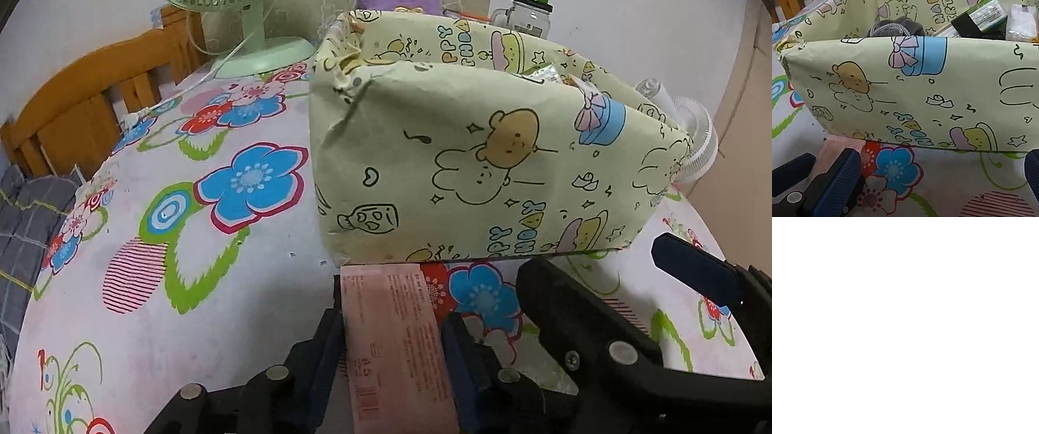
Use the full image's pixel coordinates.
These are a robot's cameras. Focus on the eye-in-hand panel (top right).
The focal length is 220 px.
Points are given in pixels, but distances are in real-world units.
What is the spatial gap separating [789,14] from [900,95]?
30.14 inches

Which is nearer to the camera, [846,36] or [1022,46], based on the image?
[1022,46]

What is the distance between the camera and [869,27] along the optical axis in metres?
0.238

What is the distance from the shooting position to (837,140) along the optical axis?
19.4 centimetres

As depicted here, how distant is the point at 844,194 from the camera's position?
10.1cm

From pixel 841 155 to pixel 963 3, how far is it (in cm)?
19.5

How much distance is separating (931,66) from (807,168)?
0.133 metres

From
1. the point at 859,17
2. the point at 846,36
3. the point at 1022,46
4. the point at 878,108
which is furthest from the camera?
the point at 859,17

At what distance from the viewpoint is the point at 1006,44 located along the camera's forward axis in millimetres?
90

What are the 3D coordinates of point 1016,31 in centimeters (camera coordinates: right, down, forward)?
(7.5, -5.3, 13.2)

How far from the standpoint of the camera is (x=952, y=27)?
0.188 metres

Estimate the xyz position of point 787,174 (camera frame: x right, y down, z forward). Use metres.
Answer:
(-0.091, 0.050, 0.146)

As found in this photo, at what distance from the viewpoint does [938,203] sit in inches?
5.70

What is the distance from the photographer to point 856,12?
21.0cm

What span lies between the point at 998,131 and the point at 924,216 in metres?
0.077

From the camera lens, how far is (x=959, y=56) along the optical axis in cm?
9.7

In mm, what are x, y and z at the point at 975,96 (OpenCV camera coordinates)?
(37, -6, 113)

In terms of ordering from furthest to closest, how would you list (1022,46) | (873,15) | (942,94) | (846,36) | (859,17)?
(873,15) > (859,17) > (846,36) > (942,94) > (1022,46)

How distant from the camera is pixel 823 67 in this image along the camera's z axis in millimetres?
120

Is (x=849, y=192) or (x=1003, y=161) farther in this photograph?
(x=1003, y=161)

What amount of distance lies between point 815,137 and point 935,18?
0.179m

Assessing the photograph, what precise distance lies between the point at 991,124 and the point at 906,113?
0.053 m
